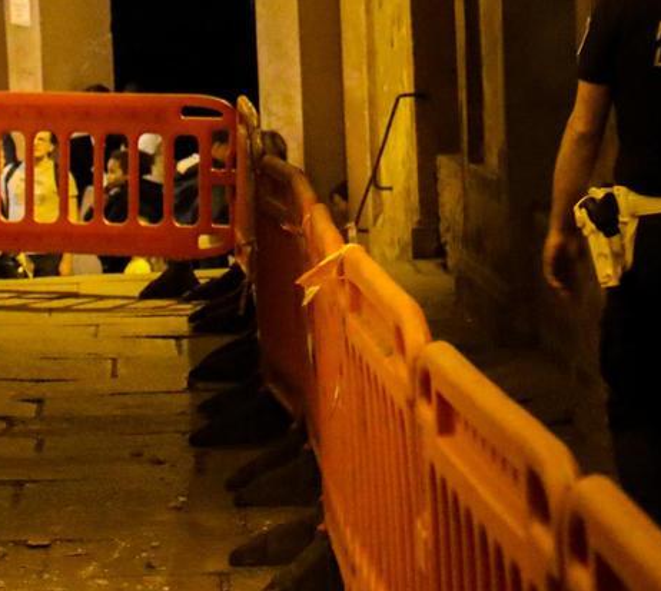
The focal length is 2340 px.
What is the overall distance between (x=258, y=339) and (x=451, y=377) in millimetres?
5853

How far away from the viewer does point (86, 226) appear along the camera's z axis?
12.9 m

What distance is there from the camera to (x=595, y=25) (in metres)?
5.17

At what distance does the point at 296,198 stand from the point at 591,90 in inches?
132

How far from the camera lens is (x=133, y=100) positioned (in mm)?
12694

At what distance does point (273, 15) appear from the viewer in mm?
21625

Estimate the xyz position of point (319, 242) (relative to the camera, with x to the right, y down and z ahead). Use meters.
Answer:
(-0.03, -0.16, 7.22)

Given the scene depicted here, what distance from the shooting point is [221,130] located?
12629 millimetres

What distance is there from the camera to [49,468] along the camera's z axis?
29.3ft

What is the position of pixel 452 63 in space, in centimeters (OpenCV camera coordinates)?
(64, -121, 1223)

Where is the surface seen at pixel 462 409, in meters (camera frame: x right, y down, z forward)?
(0.25, 0.22, 4.46)

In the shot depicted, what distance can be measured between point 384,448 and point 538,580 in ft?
6.26

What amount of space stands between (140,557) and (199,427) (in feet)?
6.33

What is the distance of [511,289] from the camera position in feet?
31.6

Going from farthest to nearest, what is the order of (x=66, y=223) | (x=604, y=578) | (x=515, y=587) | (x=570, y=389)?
(x=66, y=223)
(x=570, y=389)
(x=515, y=587)
(x=604, y=578)

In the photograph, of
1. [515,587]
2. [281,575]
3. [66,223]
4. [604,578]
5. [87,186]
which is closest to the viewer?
[604,578]

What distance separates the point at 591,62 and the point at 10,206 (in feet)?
36.0

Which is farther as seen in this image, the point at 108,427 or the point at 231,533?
the point at 108,427

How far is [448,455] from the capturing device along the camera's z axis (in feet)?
15.2

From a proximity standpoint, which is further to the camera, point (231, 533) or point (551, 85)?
point (551, 85)

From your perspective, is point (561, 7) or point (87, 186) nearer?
point (561, 7)

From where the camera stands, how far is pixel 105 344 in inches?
455

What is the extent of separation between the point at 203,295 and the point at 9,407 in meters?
2.96
